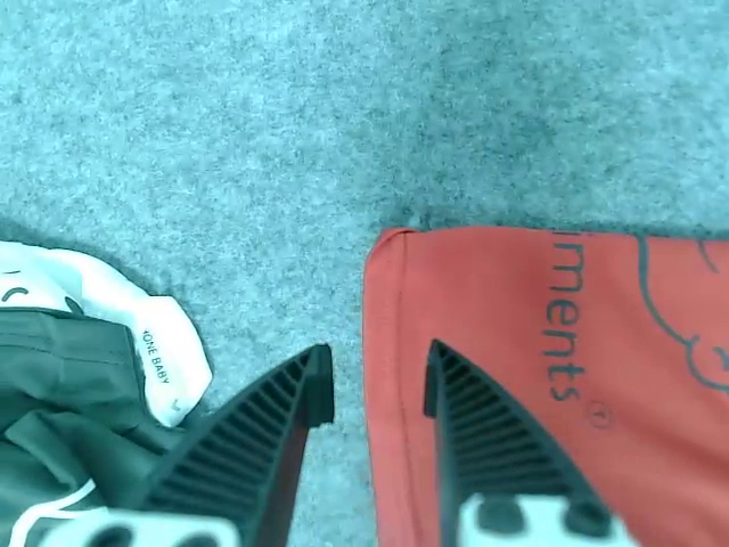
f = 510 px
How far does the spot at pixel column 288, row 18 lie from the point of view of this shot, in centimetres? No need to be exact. Around 22 centimetres.
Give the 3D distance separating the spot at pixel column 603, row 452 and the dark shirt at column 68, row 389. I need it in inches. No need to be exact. It comes to 8 inches.
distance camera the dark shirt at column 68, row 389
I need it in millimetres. It's about 209 millimetres away.
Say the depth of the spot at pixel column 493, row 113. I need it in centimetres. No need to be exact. 22 centimetres or so.
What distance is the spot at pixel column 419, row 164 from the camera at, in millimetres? About 223 millimetres from the camera.
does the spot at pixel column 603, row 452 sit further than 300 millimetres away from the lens no
